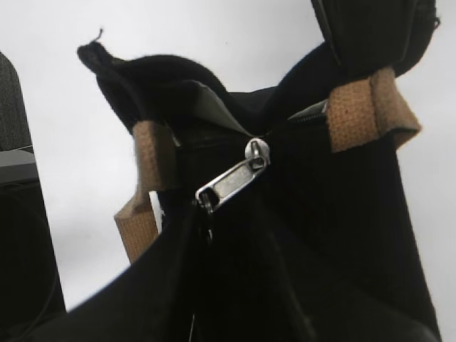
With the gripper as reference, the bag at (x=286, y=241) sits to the right.
